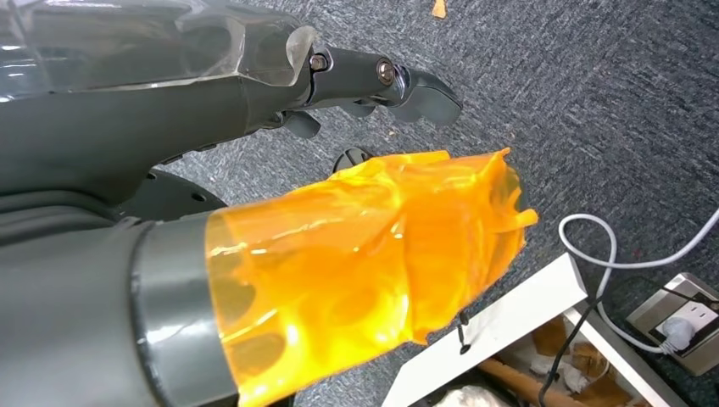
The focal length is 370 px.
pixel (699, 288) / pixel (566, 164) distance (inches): 10
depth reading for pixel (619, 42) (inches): 20
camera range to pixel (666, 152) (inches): 20
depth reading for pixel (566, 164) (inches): 22
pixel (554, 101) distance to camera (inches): 22
